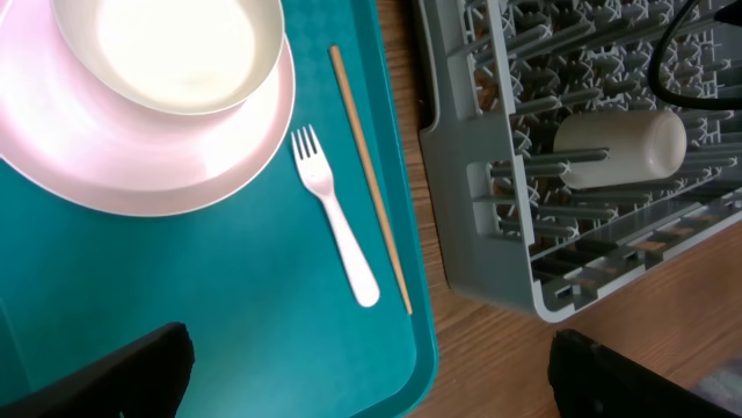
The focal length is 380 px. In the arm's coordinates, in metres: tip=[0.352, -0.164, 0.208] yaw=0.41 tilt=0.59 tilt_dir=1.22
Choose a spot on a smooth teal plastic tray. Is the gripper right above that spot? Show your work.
Smooth teal plastic tray: pixel (227, 268)
Where the gripper would land: (251, 242)
Offset right in the picture ≈ -0.017 m
Offset up in the picture ≈ -0.020 m
Picture right, in the arm's axes = (cos(yaw), sin(yaw)) = (cos(0.41), sin(0.41)) = (0.917, 0.399)
Picture up, in the arm's axes = (-sin(yaw), cos(yaw)) = (-0.399, 0.917)
Move = offset right × picture right + offset up × picture up = -0.017 × (0.917, 0.399) + (-0.020) × (-0.399, 0.917) = (-0.008, -0.025) m
Goal = tip + move = (0.352, -0.164) + (-0.008, -0.025) = (0.344, -0.189) m
Length of the move = √((-0.008)² + (-0.025)²) = 0.026 m
Lined up (within 0.02 m)? 0.026 ≥ 0.02, so no
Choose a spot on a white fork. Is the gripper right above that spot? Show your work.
White fork: pixel (315, 173)
Where the gripper would land: (251, 242)
Offset right in the picture ≈ 0.047 m
Offset up in the picture ≈ 0.054 m
Picture right, in the arm's axes = (cos(yaw), sin(yaw)) = (cos(0.41), sin(0.41)) = (0.917, 0.399)
Picture up, in the arm's axes = (-sin(yaw), cos(yaw)) = (-0.399, 0.917)
Move = offset right × picture right + offset up × picture up = 0.047 × (0.917, 0.399) + 0.054 × (-0.399, 0.917) = (0.022, 0.068) m
Goal = tip + move = (0.352, -0.164) + (0.022, 0.068) = (0.374, -0.096) m
Length of the move = √(0.022² + 0.068²) = 0.071 m
Lined up (within 0.02 m)? 0.071 ≥ 0.02, so no
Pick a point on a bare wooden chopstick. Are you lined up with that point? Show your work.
Bare wooden chopstick: pixel (336, 56)
Where the gripper would land: (251, 242)
Offset right in the picture ≈ 0.064 m
Offset up in the picture ≈ 0.148 m
Picture right, in the arm's axes = (cos(yaw), sin(yaw)) = (cos(0.41), sin(0.41)) = (0.917, 0.399)
Picture up, in the arm's axes = (-sin(yaw), cos(yaw)) = (-0.399, 0.917)
Move = offset right × picture right + offset up × picture up = 0.064 × (0.917, 0.399) + 0.148 × (-0.399, 0.917) = (0.000, 0.161) m
Goal = tip + move = (0.352, -0.164) + (0.000, 0.161) = (0.352, -0.003) m
Length of the move = √(0.000² + 0.161²) = 0.161 m
Lined up (within 0.02 m)? 0.161 ≥ 0.02, so no
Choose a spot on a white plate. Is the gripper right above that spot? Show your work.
White plate: pixel (137, 161)
Where the gripper would land: (251, 242)
Offset right in the picture ≈ -0.074 m
Offset up in the picture ≈ 0.057 m
Picture right, in the arm's axes = (cos(yaw), sin(yaw)) = (cos(0.41), sin(0.41)) = (0.917, 0.399)
Picture up, in the arm's axes = (-sin(yaw), cos(yaw)) = (-0.399, 0.917)
Move = offset right × picture right + offset up × picture up = -0.074 × (0.917, 0.399) + 0.057 × (-0.399, 0.917) = (-0.091, 0.023) m
Goal = tip + move = (0.352, -0.164) + (-0.091, 0.023) = (0.261, -0.141) m
Length of the move = √((-0.091)² + 0.023²) = 0.094 m
Lined up (within 0.02 m)? 0.094 ≥ 0.02, so no
